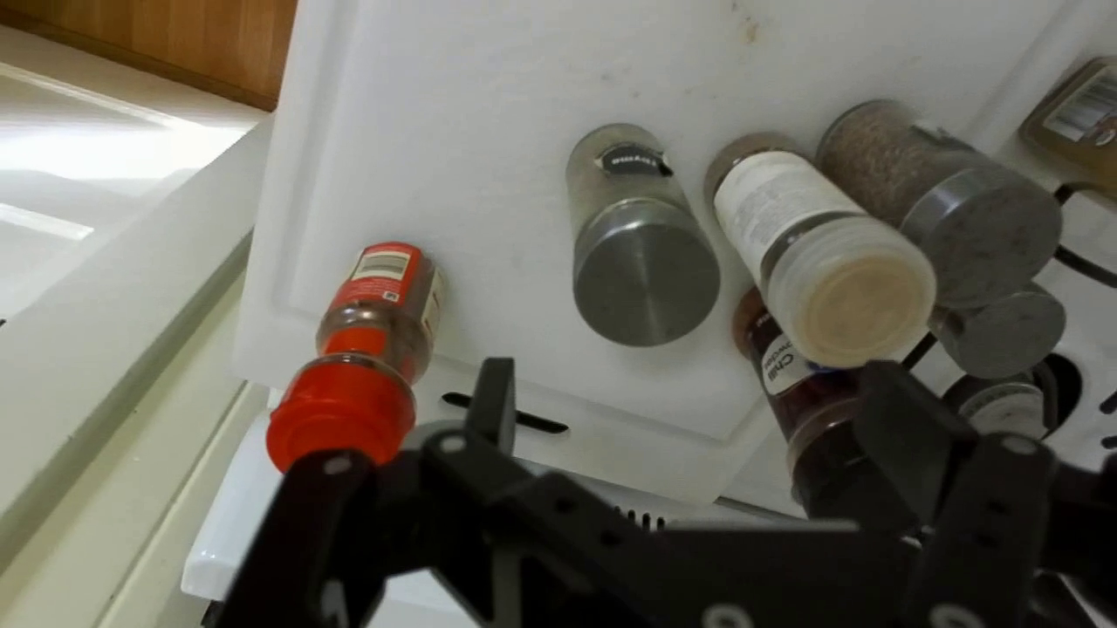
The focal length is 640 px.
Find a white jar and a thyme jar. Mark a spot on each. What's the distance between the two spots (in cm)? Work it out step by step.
White jar: at (794, 230), depth ≈ 19.4 cm
Thyme jar: at (646, 262), depth ≈ 18.9 cm
Difference in the image plane ≈ 4.7 cm
Depth difference = 19.4 − 18.9 = 0.5 cm
Distance = √(difference in the image plane² + depth difference²) = √(4.7² + 0.5²) = 4.7 cm
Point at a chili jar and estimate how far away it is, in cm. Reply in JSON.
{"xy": [797, 388], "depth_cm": 25.3}
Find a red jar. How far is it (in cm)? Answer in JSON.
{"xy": [362, 366], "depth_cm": 21.1}
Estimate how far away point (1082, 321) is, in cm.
37.7
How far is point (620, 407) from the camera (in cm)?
34.9
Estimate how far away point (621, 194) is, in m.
0.203
